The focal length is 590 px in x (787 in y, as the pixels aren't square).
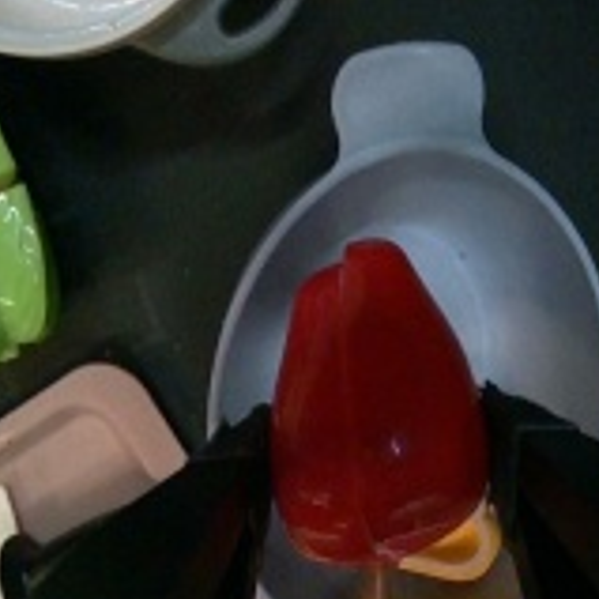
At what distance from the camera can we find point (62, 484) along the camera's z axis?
0.210m

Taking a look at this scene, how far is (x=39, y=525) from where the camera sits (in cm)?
21.2

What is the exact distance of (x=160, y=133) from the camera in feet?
0.643

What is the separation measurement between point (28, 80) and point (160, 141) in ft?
0.134

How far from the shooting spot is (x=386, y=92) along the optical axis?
190mm

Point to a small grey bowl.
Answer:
(514, 224)

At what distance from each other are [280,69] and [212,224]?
4.3 centimetres

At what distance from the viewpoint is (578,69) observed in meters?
0.200

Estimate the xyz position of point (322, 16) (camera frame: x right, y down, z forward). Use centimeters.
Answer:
(0.8, -6.7, 19.3)

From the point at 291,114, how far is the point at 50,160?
7.7cm

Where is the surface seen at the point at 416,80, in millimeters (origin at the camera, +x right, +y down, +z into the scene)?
(38, -52, 190)

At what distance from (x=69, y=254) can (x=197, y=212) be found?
42 mm

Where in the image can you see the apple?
(374, 348)

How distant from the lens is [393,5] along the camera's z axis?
19.4 centimetres

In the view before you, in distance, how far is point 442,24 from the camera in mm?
195

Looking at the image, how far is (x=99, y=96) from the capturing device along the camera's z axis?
193 mm
